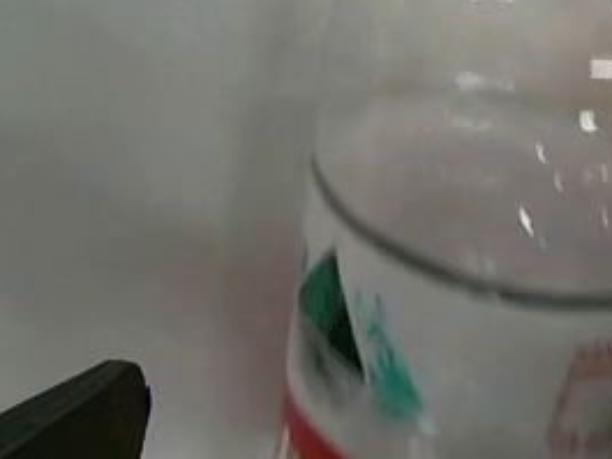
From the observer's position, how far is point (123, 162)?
0.17m

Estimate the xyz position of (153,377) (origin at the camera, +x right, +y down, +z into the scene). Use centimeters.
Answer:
(-3.2, 3.2, 19.7)

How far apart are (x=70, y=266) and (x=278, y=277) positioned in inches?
1.57

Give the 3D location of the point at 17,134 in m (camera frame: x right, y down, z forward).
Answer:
(-0.050, -0.016, 0.167)

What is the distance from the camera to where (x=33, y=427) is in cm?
11.6

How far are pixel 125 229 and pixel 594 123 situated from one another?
0.301 feet

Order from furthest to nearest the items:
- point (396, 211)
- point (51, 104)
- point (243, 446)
point (243, 446) > point (51, 104) > point (396, 211)

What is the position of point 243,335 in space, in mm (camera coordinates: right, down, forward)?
(-13, 22, 193)

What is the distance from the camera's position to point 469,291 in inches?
4.66

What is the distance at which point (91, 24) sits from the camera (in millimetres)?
157

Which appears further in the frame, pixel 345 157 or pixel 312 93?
pixel 312 93

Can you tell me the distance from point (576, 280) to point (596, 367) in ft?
0.05

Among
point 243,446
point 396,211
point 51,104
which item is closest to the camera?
point 396,211

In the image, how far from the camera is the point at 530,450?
13.0cm

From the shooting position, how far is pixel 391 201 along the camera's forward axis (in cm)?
12.4

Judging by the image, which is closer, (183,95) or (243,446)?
(183,95)

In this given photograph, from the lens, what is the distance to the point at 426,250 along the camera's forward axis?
120 mm

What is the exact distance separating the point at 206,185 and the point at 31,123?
0.104ft

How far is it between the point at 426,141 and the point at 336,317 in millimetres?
29

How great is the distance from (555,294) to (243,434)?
0.360 feet

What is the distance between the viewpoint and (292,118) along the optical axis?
16.7 cm

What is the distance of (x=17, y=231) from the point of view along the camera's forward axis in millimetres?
177
